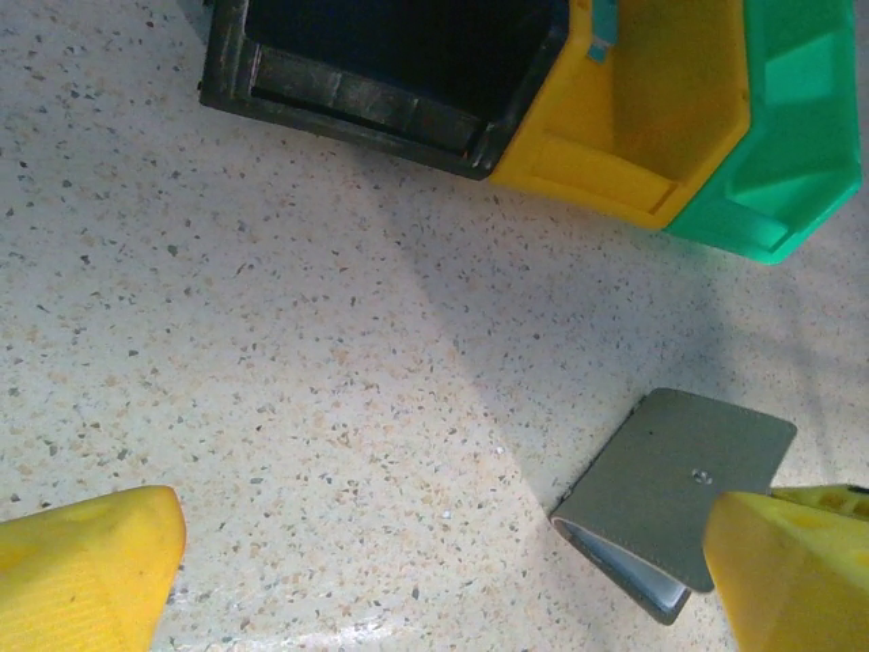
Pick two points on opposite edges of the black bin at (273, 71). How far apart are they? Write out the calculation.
Actual span ~ 12.4 cm
Opposite edges: (201, 89), (537, 89)
Span in pixels = 537 - 201 = 336 px
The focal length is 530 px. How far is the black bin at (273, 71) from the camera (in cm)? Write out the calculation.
Depth = focal length * actual span / span in pixels = 530 * 12.4 / 336 = 19.6 cm
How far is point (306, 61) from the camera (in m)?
0.180
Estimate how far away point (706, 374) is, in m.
0.354
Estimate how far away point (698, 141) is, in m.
0.271
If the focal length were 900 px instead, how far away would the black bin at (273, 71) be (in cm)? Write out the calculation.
Depth = focal length * actual span / span in pixels = 900 * 12.4 / 336 = 33.2 cm
